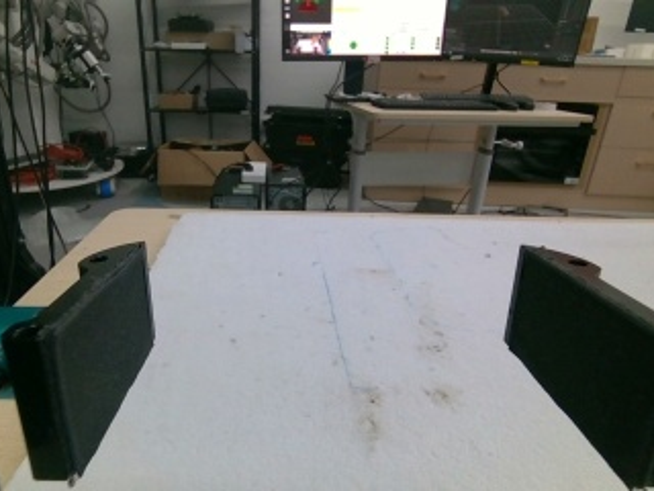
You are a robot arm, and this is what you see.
<question>Which one is less deep in the scene, the desk located at [477, 117] or the spot at [144, 62]?</question>
<answer>The desk located at [477, 117].</answer>
<question>The spot at [532, 56] and the spot at [156, 168]: which is further from the camera?</question>
<answer>The spot at [156, 168].</answer>
<question>What depth would a depth sensor at the camera report for the spot at [552, 436]?</question>
<answer>0.205 metres.</answer>
<question>Distance from the desk located at [477, 117] to the spot at [156, 168]?</question>
<answer>2.027 metres.</answer>
